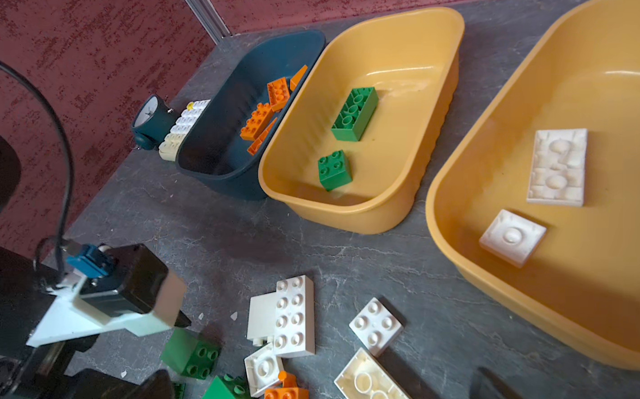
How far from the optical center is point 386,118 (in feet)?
1.215

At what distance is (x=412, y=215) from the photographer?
0.291 metres

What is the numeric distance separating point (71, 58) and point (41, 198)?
27.0cm

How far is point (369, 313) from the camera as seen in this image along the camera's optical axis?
0.808ft

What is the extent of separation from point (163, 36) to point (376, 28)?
585 millimetres

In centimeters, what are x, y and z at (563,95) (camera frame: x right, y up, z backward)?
(22.0, 8.7, -28.2)

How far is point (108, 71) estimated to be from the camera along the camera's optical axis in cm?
65.8

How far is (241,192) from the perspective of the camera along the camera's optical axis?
1.228 ft

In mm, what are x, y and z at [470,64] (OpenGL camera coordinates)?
(173, 144, -361)

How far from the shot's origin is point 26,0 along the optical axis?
54.7 centimetres

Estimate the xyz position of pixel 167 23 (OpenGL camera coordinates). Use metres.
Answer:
(-0.361, 0.386, -0.732)

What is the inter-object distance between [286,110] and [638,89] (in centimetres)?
31.8

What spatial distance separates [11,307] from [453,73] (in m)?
0.392

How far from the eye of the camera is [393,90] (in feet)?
1.278

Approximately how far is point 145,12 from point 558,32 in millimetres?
777

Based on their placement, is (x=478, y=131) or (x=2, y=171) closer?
(x=2, y=171)

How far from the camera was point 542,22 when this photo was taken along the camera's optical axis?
348 mm

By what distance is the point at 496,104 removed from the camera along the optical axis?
0.777 feet

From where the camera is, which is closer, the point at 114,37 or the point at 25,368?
the point at 25,368

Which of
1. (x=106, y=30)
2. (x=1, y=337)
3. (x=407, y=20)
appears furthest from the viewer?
(x=106, y=30)

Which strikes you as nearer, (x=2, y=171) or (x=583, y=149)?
(x=2, y=171)

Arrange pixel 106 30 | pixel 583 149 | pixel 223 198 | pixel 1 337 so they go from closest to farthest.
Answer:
pixel 1 337, pixel 583 149, pixel 223 198, pixel 106 30

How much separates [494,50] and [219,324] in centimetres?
42.0
